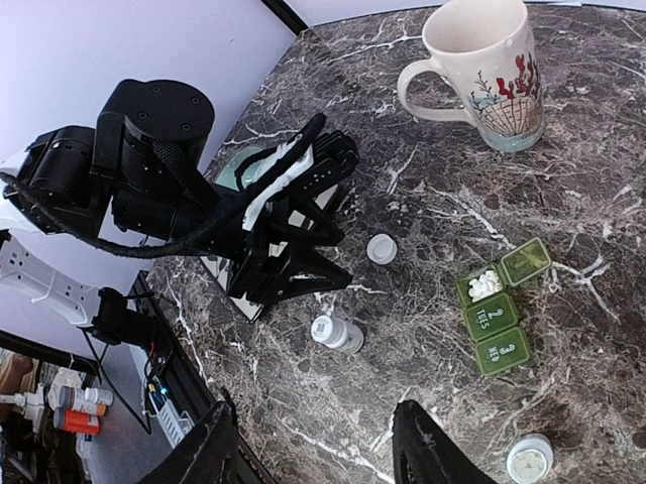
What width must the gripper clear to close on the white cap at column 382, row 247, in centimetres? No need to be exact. 3
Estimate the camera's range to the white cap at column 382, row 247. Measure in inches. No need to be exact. 14
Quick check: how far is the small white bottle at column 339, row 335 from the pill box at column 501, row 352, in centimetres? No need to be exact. 14
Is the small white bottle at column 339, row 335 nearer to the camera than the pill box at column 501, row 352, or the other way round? pill box
